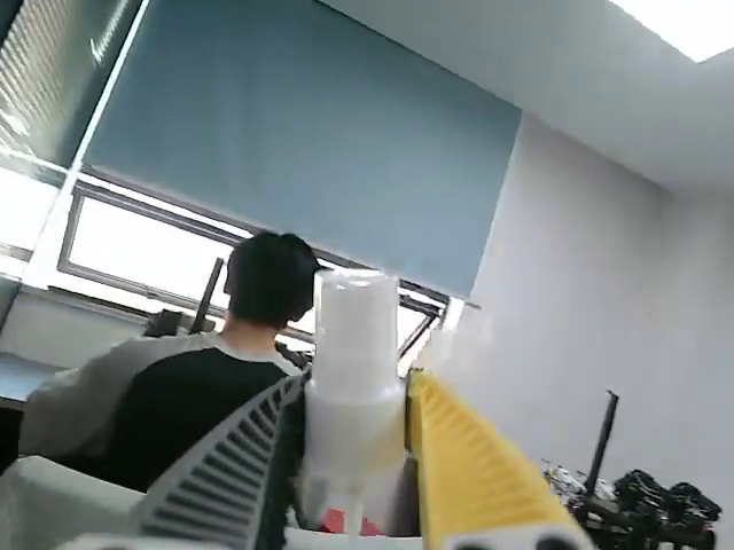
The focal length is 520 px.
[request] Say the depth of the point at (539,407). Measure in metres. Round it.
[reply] about 2.5 metres
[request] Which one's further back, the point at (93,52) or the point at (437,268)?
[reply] the point at (437,268)
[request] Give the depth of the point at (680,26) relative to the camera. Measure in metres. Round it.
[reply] about 1.5 metres
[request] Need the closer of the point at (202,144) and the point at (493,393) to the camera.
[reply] the point at (202,144)
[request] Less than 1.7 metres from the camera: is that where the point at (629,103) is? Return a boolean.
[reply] false
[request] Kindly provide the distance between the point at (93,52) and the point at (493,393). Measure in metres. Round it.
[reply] about 2.1 metres
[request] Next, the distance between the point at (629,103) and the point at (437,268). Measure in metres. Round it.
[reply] about 1.1 metres
